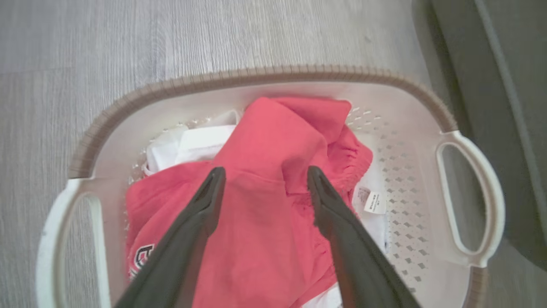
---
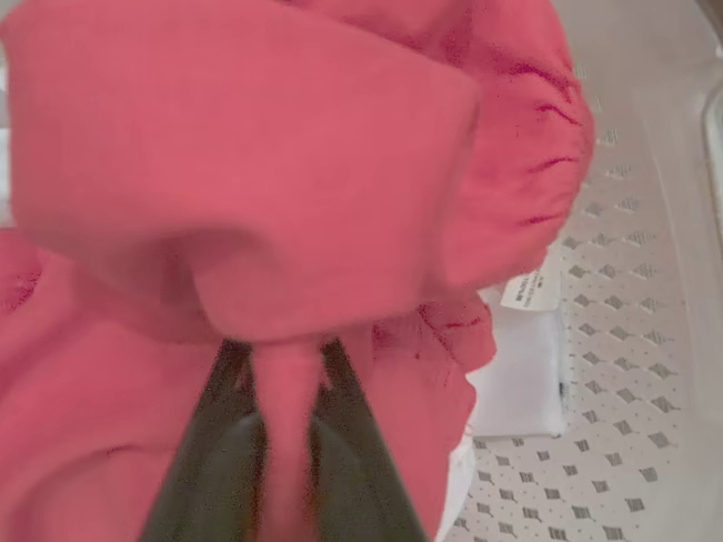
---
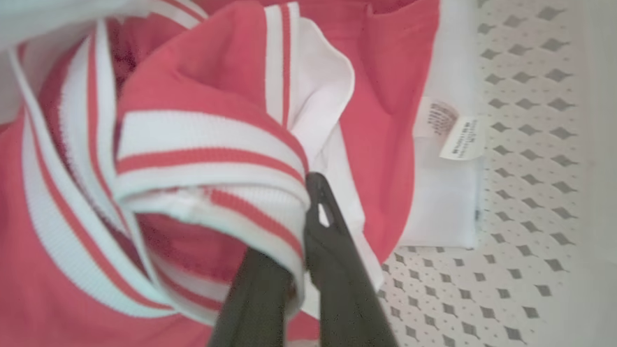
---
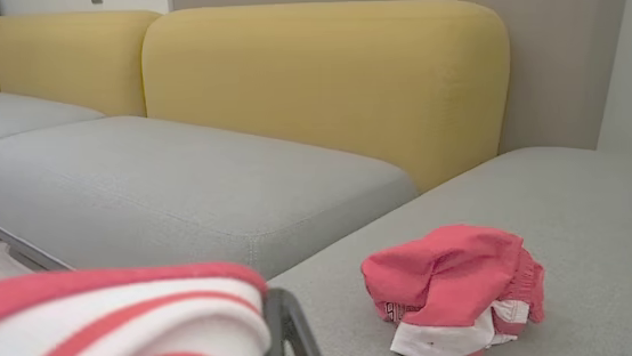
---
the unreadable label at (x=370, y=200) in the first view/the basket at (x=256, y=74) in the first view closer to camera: the basket
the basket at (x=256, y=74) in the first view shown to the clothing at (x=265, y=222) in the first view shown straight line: 3.9 in
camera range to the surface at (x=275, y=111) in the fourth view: 62.3 in
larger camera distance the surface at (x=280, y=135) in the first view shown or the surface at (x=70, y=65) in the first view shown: the surface at (x=70, y=65) in the first view shown
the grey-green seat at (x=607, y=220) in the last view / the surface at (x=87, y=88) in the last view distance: 73.5 in
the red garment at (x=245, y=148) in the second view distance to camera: 2.9 in
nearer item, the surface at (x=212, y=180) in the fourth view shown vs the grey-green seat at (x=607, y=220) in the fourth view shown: the grey-green seat at (x=607, y=220) in the fourth view shown
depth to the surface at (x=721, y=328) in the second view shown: 7.5 in
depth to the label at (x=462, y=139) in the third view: 7.2 in
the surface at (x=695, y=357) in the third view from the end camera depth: 7.9 in
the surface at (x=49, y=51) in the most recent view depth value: 89.7 in
